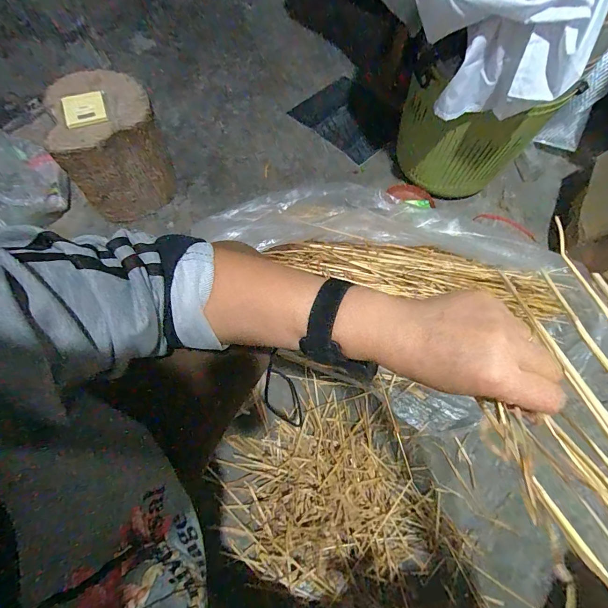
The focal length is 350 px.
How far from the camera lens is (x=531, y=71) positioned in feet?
1.891

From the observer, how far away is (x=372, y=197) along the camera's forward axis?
848 mm

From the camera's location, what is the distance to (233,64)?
1114mm

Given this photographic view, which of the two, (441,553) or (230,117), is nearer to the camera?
(441,553)

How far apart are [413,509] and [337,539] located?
15.8 centimetres

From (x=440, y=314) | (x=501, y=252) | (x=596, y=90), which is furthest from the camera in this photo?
(x=596, y=90)

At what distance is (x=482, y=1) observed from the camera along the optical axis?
54.1cm

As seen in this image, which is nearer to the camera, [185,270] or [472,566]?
[185,270]

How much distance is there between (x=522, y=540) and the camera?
0.685 m

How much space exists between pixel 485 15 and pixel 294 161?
0.586 meters

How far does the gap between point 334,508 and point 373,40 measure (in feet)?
4.004

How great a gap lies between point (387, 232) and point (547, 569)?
2.439ft

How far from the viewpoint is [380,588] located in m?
0.626

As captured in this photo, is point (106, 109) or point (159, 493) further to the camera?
point (106, 109)

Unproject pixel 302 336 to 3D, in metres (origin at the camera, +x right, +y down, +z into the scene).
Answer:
(-0.001, 0.026, 0.285)

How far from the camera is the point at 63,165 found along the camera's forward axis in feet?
2.268

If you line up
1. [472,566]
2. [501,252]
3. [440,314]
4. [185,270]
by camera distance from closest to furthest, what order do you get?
[440,314] < [185,270] < [472,566] < [501,252]

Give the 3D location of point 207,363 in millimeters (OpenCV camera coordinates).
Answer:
(-111, 69, 403)

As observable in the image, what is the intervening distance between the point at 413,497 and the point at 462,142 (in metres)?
0.775

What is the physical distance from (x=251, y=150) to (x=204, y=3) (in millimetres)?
393

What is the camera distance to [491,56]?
60.9 cm

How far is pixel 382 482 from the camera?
2.268 feet

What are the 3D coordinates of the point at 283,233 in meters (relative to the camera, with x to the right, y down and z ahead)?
(-0.045, -0.157, 0.781)
